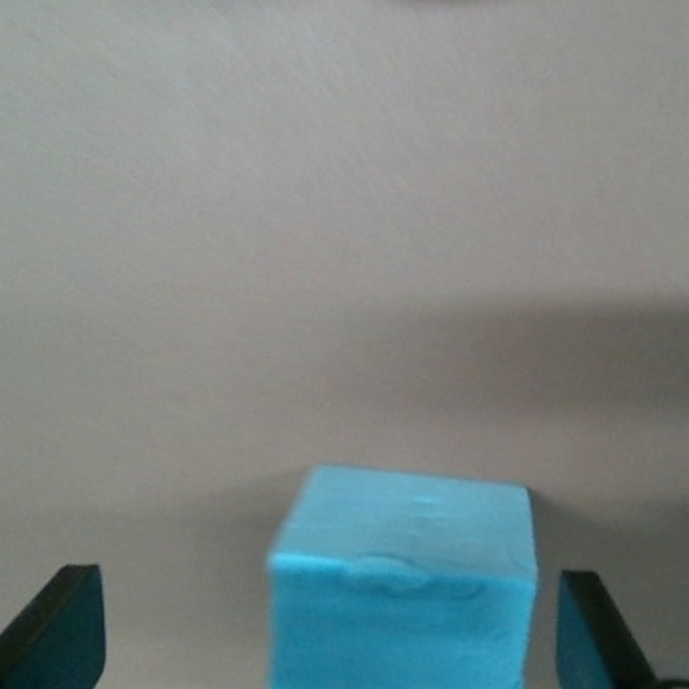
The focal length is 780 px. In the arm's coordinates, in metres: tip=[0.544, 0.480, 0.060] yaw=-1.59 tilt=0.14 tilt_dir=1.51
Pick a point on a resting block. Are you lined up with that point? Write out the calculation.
Resting block: at (404, 574)
Spot straight below the gripper: (346, 566)
Offset right in the picture ≈ 0.013 m
Offset up in the picture ≈ -0.001 m
Picture right, in the arm's axes = (cos(yaw), sin(yaw)) = (cos(-1.59), sin(-1.59)) = (-0.019, -1.000)
Picture up, in the arm's axes = (-sin(yaw), cos(yaw)) = (1.000, -0.019)
Move = offset right × picture right + offset up × picture up = 0.013 × (-0.019, -1.000) + (-0.001) × (1.000, -0.019) = (-0.001, -0.013) m
Goal = tip + move = (0.544, 0.480) + (-0.001, -0.013) = (0.543, 0.467) m
Distance to move = √((-0.001)² + (-0.013)²) = 0.013 m
Lined up (within 0.02 m)? 0.013 < 0.02, so yes
